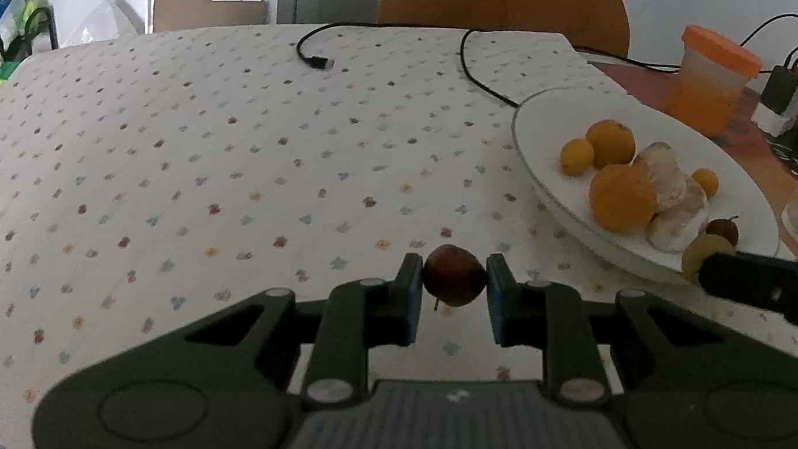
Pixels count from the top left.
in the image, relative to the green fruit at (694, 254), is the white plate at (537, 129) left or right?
left
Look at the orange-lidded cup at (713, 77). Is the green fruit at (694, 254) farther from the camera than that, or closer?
closer
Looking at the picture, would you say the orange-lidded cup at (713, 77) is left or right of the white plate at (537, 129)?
right
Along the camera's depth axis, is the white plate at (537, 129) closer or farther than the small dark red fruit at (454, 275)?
farther
